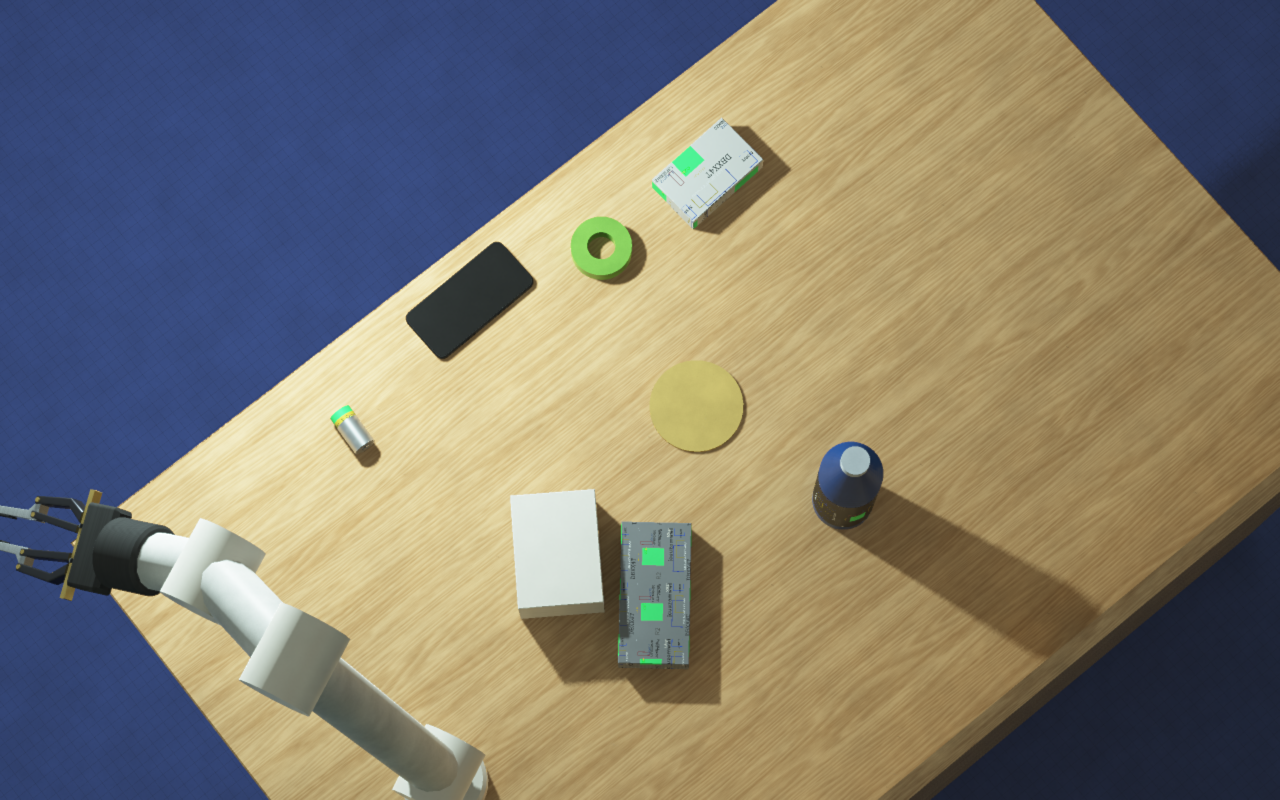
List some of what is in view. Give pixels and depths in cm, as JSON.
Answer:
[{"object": "bottle", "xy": [847, 485], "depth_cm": 291.3}]

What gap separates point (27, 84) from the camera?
13.297 ft

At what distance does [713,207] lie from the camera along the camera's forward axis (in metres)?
3.142

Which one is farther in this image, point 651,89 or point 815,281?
point 651,89

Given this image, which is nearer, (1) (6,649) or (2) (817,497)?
(2) (817,497)

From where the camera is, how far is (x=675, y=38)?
4066 mm

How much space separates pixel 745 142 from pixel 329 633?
95.8cm

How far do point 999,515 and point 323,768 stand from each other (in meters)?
0.791

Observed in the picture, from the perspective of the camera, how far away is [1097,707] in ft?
12.559

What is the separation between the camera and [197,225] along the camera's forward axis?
400.0 centimetres

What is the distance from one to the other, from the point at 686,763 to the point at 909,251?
632 mm

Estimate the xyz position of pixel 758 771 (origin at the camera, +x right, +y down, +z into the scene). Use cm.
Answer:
(12.8, 40.2, 300.6)

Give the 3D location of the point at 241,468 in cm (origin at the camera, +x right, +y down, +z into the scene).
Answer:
(-44.3, 7.6, 308.9)

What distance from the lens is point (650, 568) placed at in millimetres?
3025

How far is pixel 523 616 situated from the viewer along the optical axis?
119.39 inches

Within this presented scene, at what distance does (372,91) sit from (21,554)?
150.3 centimetres

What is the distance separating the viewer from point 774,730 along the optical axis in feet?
9.896

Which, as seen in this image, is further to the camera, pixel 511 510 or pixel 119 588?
pixel 511 510
